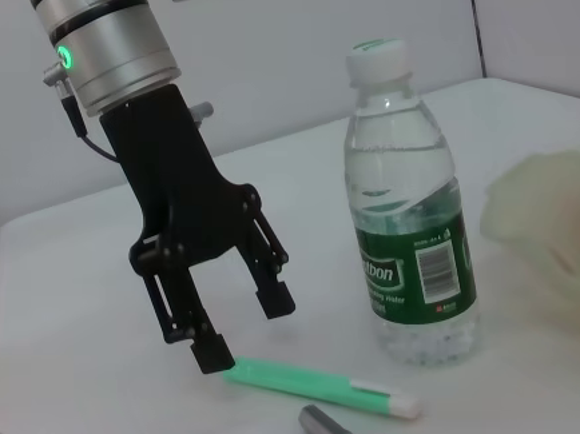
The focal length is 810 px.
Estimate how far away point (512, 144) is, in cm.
75.0
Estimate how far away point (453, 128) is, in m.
0.831
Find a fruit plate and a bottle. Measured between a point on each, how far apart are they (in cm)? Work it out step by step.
Fruit plate: at (536, 212), depth ≈ 50.7 cm
Bottle: at (400, 170), depth ≈ 42.0 cm
Offset in the image plane ≈ 10.5 cm
Depth offset = 50.7 − 42.0 = 8.7 cm
Distance = √(offset in the image plane² + depth offset²) = √(10.5² + 8.7²) = 13.6 cm
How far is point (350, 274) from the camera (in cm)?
57.2
